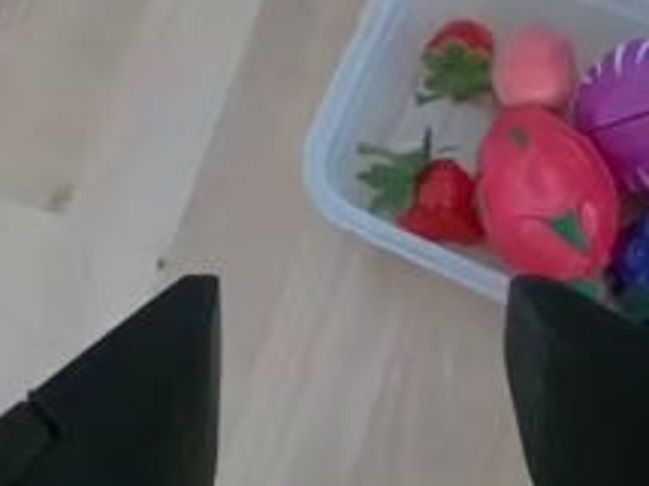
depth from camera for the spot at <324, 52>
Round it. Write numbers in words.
thirty-nine centimetres
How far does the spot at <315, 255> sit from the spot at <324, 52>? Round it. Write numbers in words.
eight centimetres
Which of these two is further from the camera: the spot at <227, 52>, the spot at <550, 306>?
the spot at <227, 52>
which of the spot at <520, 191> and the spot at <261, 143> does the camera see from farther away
the spot at <261, 143>
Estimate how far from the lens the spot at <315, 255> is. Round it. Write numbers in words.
thirty-eight centimetres
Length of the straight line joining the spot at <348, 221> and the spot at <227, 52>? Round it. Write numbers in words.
eleven centimetres
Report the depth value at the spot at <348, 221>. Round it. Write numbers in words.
thirty-three centimetres
